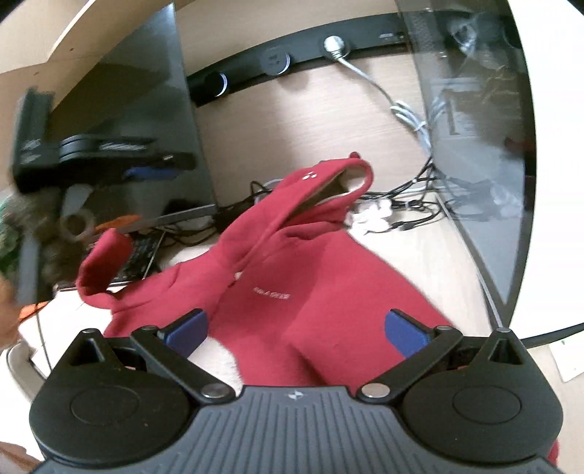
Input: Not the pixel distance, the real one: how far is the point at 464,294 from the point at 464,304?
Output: roughly 0.016 m
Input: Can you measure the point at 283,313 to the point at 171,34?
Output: roughly 0.506 m
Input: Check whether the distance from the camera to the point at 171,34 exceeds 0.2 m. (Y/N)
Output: Y
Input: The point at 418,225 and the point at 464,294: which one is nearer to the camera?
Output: the point at 464,294
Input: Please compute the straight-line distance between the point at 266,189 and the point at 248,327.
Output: roughly 0.326 m
